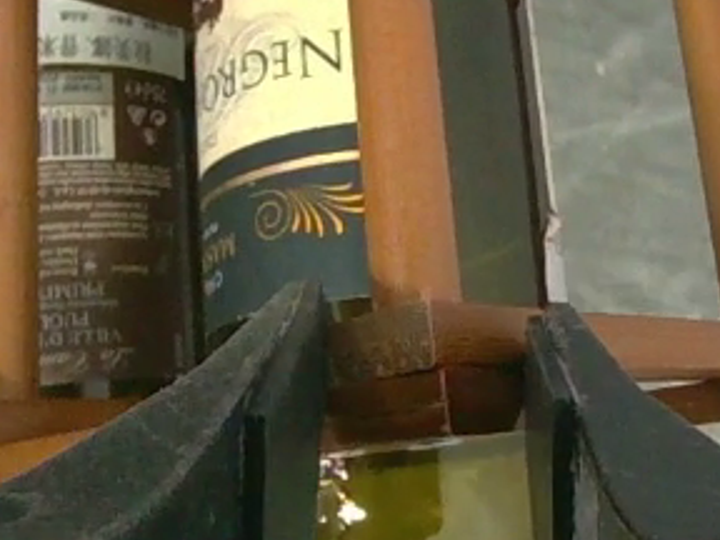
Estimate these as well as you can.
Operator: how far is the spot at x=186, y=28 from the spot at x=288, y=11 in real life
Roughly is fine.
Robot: 2 inches
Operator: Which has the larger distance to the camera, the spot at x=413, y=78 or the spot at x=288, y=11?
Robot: the spot at x=288, y=11
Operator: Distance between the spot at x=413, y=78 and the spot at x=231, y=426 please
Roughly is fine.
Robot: 3 inches
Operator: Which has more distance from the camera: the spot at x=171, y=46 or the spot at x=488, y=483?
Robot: the spot at x=171, y=46
